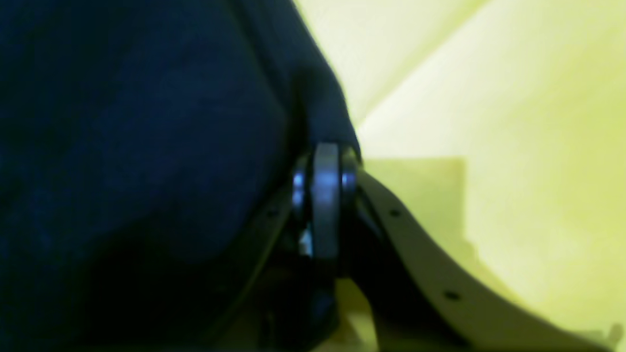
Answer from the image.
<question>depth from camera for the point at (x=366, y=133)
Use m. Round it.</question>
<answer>I'd estimate 0.12 m.</answer>
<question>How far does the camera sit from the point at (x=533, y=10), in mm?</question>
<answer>Its depth is about 107 mm.</answer>
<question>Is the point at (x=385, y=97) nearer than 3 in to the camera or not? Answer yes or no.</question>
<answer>no</answer>
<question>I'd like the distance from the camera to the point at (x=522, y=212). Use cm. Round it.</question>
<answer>Roughly 12 cm.</answer>
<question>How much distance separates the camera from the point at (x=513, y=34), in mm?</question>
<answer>The camera is 109 mm from the point at (x=513, y=34).</answer>
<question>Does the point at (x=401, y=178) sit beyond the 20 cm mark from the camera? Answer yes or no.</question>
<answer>no</answer>
